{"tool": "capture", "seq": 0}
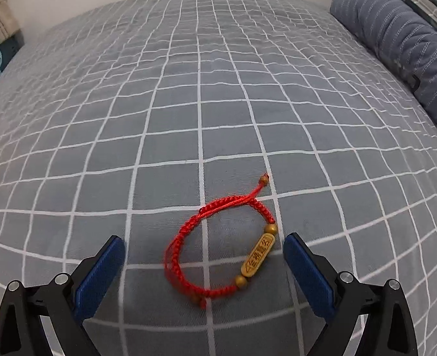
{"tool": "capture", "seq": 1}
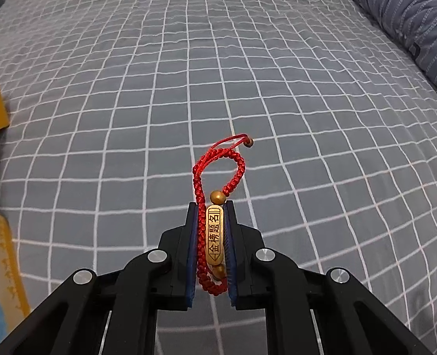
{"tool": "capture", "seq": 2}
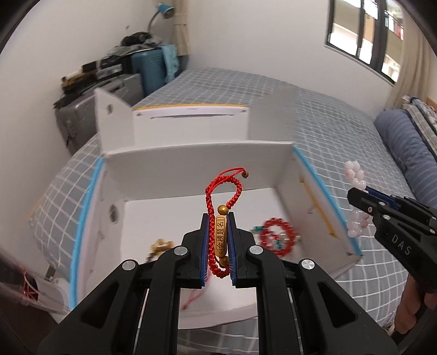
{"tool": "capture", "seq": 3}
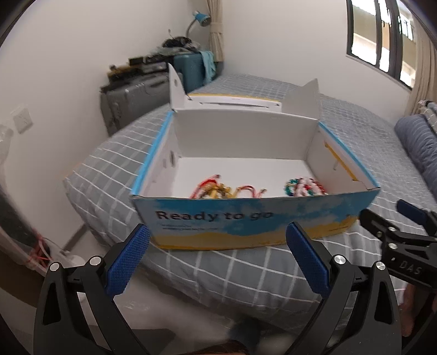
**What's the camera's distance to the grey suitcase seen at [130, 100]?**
approximately 0.613 m

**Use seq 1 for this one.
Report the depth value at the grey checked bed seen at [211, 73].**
approximately 0.342 m

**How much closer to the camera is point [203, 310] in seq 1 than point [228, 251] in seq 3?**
0.057 m

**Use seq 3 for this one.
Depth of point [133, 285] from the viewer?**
approximately 0.651 m

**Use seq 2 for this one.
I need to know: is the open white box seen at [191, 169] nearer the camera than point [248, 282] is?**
no

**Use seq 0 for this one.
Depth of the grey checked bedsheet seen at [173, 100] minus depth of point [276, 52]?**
approximately -0.095 m

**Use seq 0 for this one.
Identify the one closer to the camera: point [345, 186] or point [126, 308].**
point [126, 308]

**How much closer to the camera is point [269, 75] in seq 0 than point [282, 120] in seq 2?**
0.081 m

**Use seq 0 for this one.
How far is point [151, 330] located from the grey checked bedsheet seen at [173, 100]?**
approximately 0.199 m

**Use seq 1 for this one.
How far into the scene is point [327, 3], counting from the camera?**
approximately 0.577 m

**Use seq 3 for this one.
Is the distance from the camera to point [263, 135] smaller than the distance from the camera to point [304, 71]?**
yes

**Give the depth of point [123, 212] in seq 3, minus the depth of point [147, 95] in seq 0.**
0.081 m

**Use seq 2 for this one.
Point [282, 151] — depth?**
approximately 0.289 m

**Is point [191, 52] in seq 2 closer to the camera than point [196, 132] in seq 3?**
no

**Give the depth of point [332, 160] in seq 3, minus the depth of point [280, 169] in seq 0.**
0.151 m

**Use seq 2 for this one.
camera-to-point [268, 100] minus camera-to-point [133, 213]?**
approximately 0.075 m

